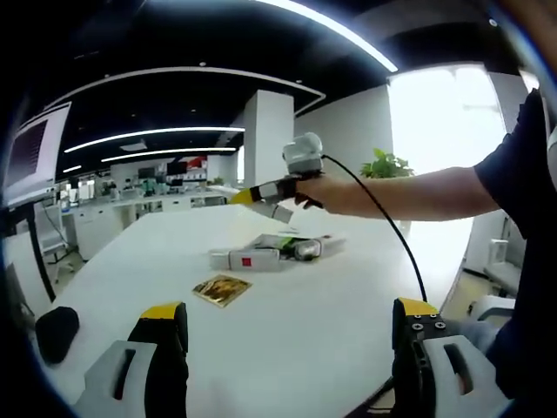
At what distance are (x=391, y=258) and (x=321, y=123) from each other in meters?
3.728

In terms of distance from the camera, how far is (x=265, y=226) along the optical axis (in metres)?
0.577

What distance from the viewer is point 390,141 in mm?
2169

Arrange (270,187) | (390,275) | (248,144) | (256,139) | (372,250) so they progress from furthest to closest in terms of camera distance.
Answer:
(248,144), (256,139), (372,250), (270,187), (390,275)

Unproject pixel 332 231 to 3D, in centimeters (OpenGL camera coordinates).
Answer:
(13.4, -3.4, -53.3)

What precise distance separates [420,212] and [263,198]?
0.272m

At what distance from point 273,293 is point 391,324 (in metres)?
0.151

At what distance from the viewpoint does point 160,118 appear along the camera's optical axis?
10.136ft

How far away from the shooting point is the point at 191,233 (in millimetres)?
492

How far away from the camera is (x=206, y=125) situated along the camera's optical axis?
413.7cm

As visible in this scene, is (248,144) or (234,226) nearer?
(234,226)

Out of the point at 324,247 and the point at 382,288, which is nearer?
the point at 382,288

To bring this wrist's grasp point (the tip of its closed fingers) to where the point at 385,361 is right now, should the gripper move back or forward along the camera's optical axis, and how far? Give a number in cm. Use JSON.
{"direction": "back", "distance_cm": 1.8}

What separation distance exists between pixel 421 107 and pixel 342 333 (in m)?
2.820

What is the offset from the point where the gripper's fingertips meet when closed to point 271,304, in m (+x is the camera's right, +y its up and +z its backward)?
(-0.016, -0.051, -0.080)

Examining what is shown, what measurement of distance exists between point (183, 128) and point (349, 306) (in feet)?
17.106

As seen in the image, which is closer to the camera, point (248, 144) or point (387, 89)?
point (387, 89)

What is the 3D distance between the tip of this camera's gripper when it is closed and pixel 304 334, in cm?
7.0

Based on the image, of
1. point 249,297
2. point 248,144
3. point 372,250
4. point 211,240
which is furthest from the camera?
point 248,144

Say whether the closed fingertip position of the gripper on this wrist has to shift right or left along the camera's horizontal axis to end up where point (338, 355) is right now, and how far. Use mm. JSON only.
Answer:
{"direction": "right", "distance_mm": 47}

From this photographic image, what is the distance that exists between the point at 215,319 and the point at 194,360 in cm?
6.1

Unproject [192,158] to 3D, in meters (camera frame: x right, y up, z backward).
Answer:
(-2.846, 1.830, -4.828)

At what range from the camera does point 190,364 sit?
0.103 meters

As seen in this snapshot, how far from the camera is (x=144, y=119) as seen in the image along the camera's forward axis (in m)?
2.847

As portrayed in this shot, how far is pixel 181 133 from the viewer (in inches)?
166.96

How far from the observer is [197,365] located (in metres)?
0.105

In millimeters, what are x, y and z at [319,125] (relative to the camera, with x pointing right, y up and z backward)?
(674, 1940, -3429)
